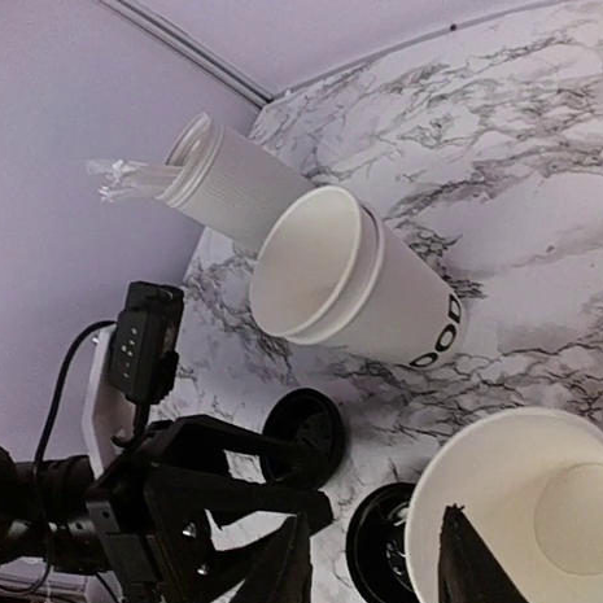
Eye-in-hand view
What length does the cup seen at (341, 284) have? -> 12.8 cm
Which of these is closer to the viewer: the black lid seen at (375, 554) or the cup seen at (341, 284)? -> the cup
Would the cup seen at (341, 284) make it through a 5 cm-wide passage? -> no
